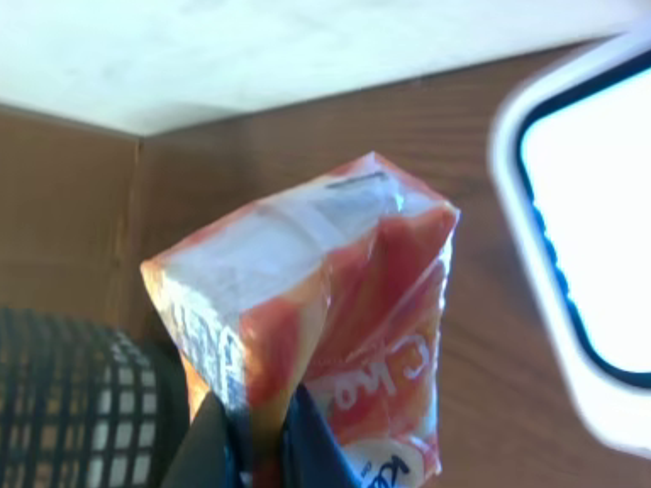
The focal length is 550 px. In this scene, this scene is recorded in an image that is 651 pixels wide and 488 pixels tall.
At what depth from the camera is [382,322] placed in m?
0.103

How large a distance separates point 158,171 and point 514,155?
0.671 m

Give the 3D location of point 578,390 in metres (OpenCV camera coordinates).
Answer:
(0.076, 0.045, 0.181)

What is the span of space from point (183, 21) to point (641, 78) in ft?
0.837

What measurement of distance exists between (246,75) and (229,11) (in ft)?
0.388

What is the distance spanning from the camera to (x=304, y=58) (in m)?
0.359

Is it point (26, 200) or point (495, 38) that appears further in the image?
point (26, 200)

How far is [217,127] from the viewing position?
61.3 centimetres

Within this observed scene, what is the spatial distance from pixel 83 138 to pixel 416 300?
2.751 feet

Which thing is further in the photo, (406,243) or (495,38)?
(495,38)

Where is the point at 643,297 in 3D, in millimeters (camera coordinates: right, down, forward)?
(84, 14, 161)

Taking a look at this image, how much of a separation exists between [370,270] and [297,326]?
0.76 inches

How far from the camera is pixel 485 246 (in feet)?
0.960

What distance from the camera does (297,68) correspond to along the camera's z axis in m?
0.382

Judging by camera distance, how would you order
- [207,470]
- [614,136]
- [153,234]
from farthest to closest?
[153,234] > [614,136] > [207,470]

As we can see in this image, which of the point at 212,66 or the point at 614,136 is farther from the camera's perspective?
the point at 212,66

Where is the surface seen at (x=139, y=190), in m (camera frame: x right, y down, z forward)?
(-0.293, -0.084, 0.837)

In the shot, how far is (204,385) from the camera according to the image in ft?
0.303

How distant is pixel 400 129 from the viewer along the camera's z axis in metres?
0.358

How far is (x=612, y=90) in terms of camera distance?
158mm

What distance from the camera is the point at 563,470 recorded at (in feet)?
0.802

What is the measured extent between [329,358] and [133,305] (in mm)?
780

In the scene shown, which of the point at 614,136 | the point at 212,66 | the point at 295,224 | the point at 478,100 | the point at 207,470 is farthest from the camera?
the point at 212,66
